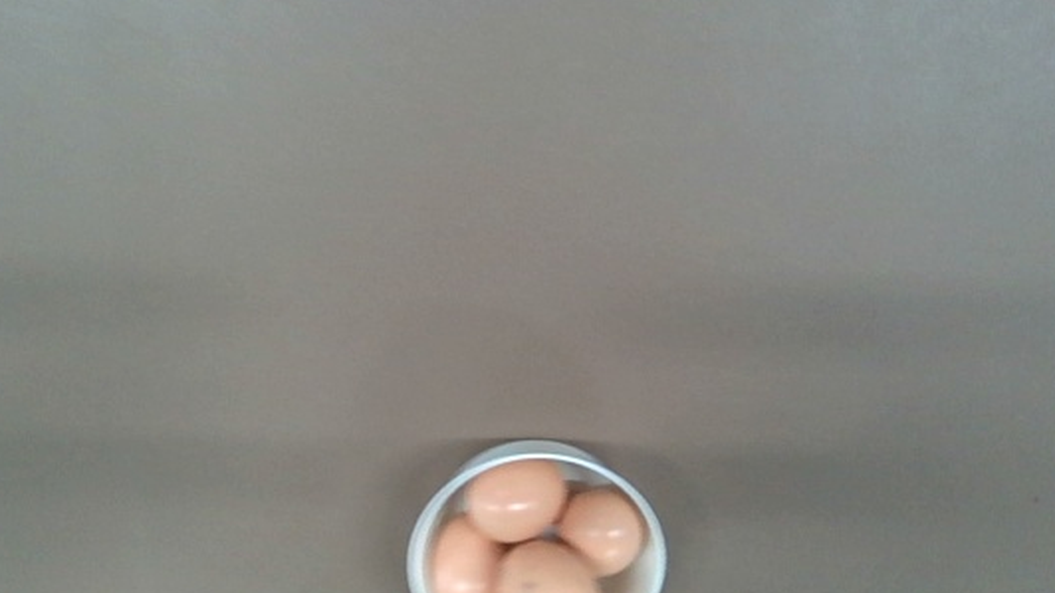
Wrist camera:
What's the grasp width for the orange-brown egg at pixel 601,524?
around 4.0 cm
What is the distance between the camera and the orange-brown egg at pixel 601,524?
around 35.5 cm
